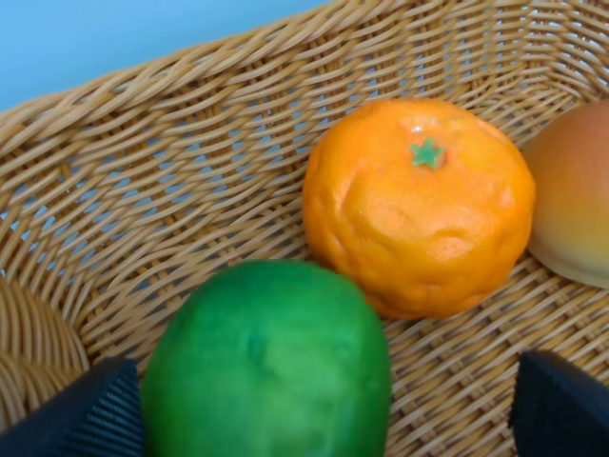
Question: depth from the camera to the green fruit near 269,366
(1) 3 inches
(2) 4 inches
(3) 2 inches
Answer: 2

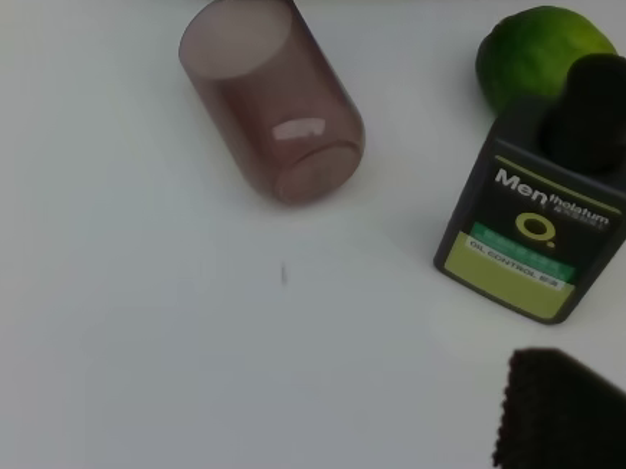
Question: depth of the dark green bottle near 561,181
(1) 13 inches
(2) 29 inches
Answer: 1

